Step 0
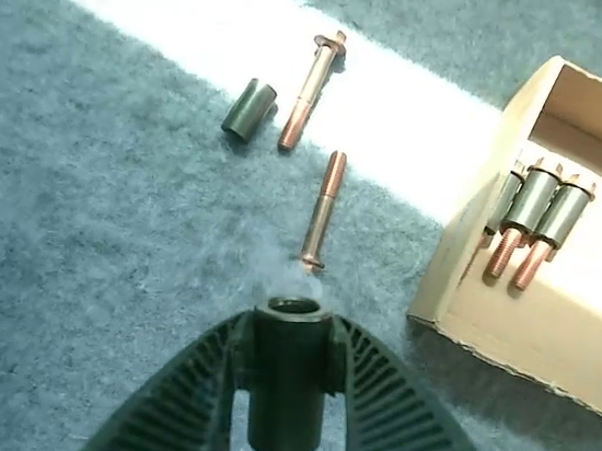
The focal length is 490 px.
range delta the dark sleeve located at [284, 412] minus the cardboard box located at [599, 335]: -162 millimeters.
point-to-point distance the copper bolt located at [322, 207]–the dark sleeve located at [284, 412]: 168 millimeters.
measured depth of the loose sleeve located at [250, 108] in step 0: 276 millimeters.
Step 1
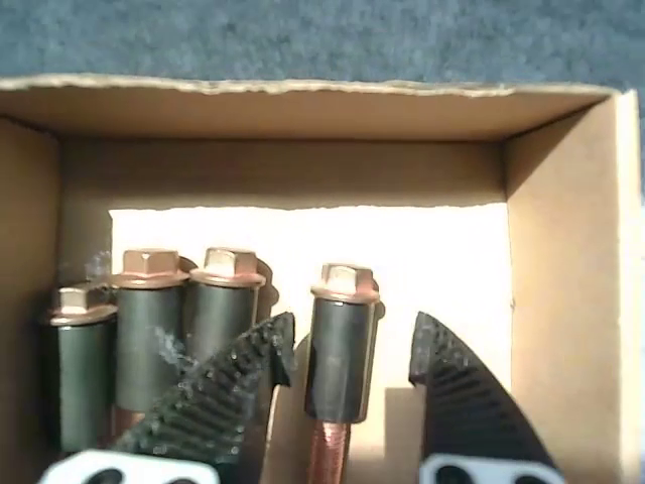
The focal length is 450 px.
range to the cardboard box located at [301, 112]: 109 millimeters.
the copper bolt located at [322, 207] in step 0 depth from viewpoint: 276 millimeters.
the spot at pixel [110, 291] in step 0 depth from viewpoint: 274 millimeters.
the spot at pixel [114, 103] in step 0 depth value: 288 millimeters.
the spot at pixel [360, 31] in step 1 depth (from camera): 143 millimeters.
